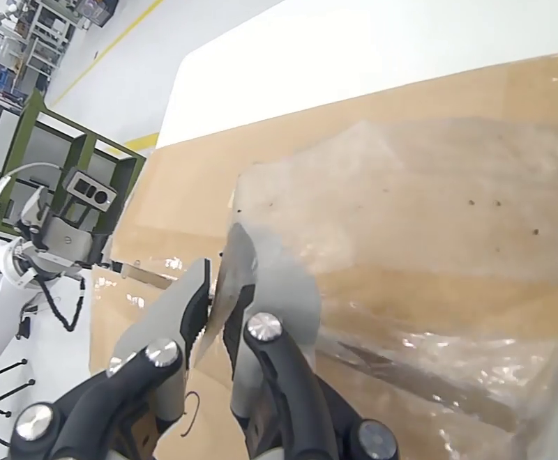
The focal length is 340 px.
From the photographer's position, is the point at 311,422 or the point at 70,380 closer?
the point at 311,422

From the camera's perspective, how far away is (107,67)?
309.9 cm

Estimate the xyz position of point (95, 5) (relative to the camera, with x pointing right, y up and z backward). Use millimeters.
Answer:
(-2047, 2587, -3443)

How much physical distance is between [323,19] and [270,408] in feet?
1.680

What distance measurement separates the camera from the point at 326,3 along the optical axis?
0.474 meters

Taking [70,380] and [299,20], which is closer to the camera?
[299,20]

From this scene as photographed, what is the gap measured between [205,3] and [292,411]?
2.621 m

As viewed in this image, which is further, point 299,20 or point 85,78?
point 85,78

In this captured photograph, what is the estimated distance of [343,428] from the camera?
7.6 cm

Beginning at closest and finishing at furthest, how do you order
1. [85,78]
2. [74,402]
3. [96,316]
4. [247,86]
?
[74,402] < [96,316] < [247,86] < [85,78]

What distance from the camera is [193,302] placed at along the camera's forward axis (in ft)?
0.316

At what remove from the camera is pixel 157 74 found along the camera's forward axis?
2302 mm

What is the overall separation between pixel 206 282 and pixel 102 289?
0.276m

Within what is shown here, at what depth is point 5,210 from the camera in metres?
1.311

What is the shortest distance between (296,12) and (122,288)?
0.467 m

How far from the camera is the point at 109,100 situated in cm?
279.2

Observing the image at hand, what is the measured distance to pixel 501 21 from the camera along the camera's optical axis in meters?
0.318

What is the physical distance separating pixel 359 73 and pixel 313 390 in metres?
0.399

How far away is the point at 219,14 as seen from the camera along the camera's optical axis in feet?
6.539

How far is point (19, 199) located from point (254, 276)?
6.169 ft

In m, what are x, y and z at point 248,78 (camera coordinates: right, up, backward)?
(-0.051, 0.241, -0.536)

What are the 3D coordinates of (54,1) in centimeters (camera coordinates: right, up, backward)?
(-264.8, 280.9, -352.8)

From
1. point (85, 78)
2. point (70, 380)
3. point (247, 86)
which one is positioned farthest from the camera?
point (85, 78)
